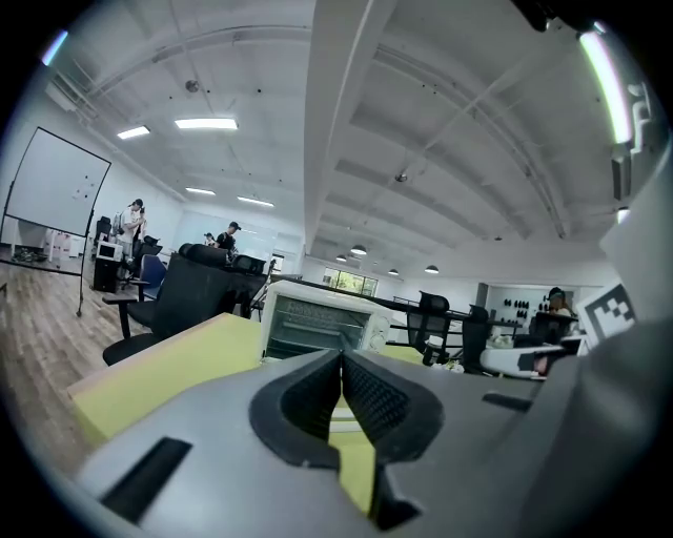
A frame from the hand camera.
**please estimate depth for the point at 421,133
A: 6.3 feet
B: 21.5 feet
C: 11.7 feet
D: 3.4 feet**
A: 6.3 feet

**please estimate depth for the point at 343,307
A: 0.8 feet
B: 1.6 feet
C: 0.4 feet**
B: 1.6 feet

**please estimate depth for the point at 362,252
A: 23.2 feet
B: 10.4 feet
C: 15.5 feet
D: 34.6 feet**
C: 15.5 feet

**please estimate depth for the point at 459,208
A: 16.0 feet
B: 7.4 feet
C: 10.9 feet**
C: 10.9 feet

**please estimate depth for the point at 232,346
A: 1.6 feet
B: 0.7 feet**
A: 1.6 feet

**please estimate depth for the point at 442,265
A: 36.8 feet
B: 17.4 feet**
B: 17.4 feet

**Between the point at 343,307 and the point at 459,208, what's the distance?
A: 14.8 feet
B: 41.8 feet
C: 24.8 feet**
A: 14.8 feet

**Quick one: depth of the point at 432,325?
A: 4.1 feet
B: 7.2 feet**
A: 4.1 feet

